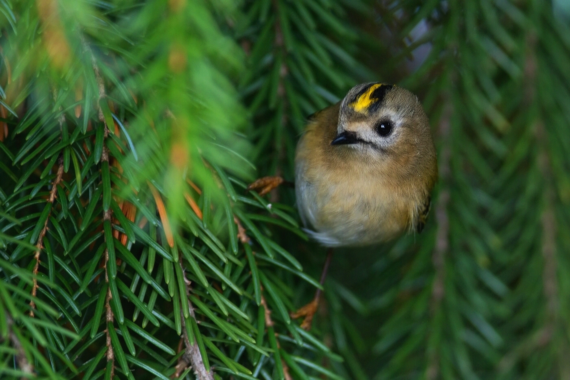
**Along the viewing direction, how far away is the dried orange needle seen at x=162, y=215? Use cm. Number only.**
17

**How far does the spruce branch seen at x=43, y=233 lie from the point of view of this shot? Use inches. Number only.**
6

